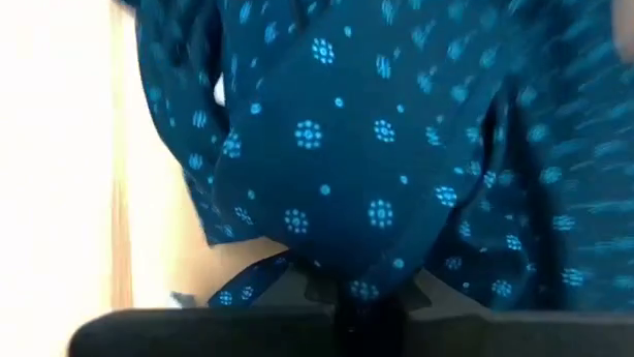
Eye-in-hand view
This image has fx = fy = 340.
The distance from the camera to the point at x=125, y=303 is 16.2 cm.
Seen from the camera, the point at x=43, y=261 lies at a depth of 16.1 cm.
The distance of the point at x=569, y=242 from the point at x=31, y=72 is about 27.6 cm.
Weighing the point at x=274, y=142 against the point at x=106, y=127 for camera distance, the nearer is the point at x=274, y=142.
The camera is separated from the point at x=46, y=17 by 17.3 cm.
The point at x=31, y=72 appears at a camera distance of 17.0 cm.
Looking through the camera, the point at x=569, y=242 is about 15.2 cm away.
